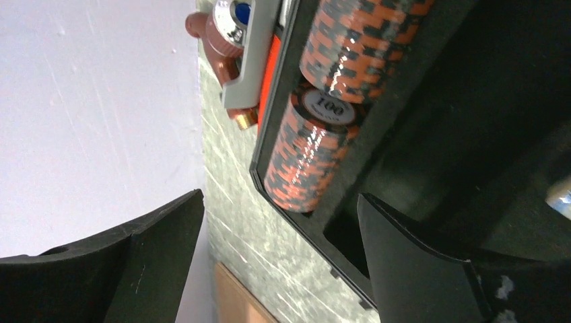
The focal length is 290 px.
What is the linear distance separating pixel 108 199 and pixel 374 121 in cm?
30.4

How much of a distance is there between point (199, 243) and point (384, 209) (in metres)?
0.453

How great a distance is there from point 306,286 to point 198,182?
0.198 metres

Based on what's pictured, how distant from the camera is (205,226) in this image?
1.575 feet

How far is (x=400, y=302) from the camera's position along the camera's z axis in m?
0.090

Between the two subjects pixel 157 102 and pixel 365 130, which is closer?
pixel 365 130

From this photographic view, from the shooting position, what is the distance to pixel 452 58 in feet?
0.370

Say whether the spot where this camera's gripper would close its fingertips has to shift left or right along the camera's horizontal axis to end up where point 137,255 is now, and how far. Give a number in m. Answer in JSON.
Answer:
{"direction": "left", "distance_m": 0.040}

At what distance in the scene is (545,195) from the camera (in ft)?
0.307

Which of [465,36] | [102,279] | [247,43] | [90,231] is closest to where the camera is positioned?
[102,279]

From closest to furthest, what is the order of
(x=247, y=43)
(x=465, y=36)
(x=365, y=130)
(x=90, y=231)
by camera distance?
(x=465, y=36), (x=365, y=130), (x=247, y=43), (x=90, y=231)

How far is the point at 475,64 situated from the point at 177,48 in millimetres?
253

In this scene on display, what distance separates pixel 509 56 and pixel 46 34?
0.268 metres

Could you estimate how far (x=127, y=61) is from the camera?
0.248 meters

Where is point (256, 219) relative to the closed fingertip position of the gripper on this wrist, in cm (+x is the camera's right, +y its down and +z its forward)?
(-3.5, 5.3, 20.4)

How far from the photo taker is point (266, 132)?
0.591 ft

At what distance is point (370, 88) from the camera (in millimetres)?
114

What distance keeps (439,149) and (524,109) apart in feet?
0.115

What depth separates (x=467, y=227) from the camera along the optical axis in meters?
0.116

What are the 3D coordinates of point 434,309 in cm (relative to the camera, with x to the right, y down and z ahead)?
(3.4, 3.5, 6.9)

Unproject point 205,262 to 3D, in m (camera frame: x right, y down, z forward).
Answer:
(-0.162, 0.195, 0.554)

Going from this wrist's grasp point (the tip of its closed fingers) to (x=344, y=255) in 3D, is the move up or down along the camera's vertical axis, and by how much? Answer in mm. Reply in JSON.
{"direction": "down", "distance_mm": 40}

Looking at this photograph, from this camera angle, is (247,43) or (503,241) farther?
(247,43)

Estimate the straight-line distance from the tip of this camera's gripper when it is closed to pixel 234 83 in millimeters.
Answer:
102

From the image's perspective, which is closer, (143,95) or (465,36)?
(465,36)

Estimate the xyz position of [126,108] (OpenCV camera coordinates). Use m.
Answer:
(-0.153, -0.048, 0.272)

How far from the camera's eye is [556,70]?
9.5cm
